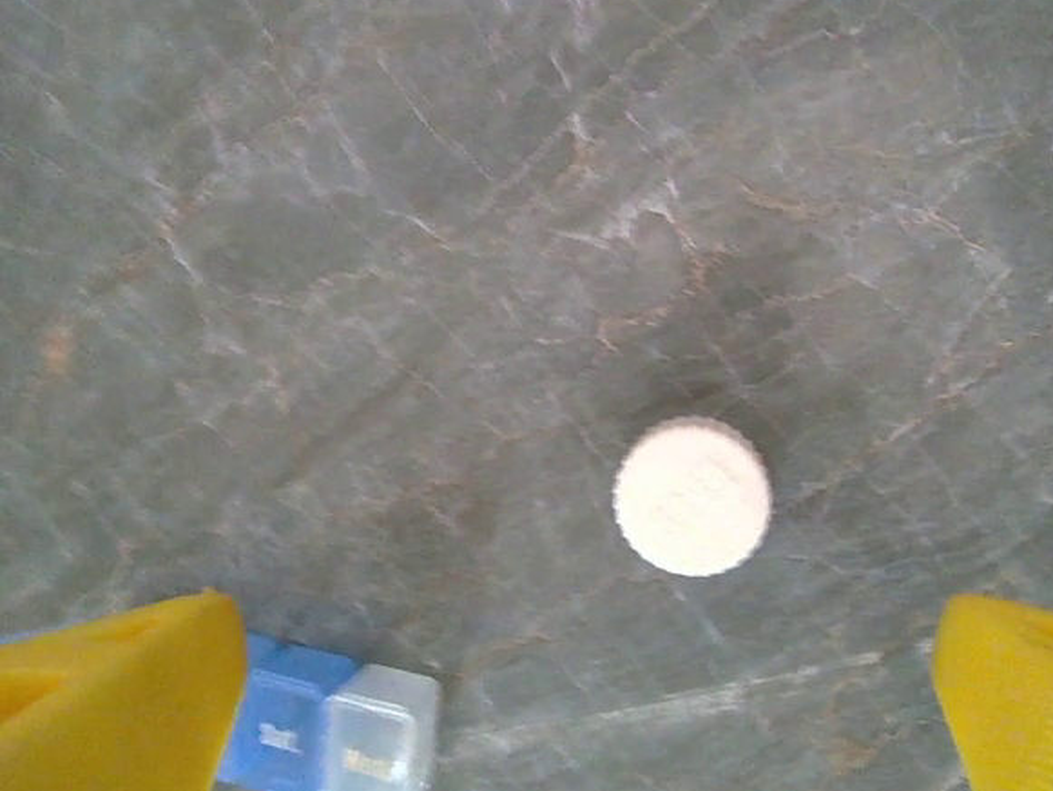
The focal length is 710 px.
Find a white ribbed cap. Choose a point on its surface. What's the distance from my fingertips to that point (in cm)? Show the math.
Where the fingertips would meet: pixel (590, 629), depth ≈ 9.3 cm
White ribbed cap: pixel (695, 499), depth ≈ 18.7 cm
Forward = object depth - fingertip depth = 18.7 - 9.3 = 9.4 cm
Right of the fingertips ≈ 2.8 cm
Down from the fingertips ≈ 0.1 cm
Straight-line distance = √(forward² + right² + down²) = √(9.4² + 2.8² + 0.1²) = 9.8 cm
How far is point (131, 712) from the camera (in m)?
0.07
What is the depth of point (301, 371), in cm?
22.4
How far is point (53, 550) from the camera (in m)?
0.25
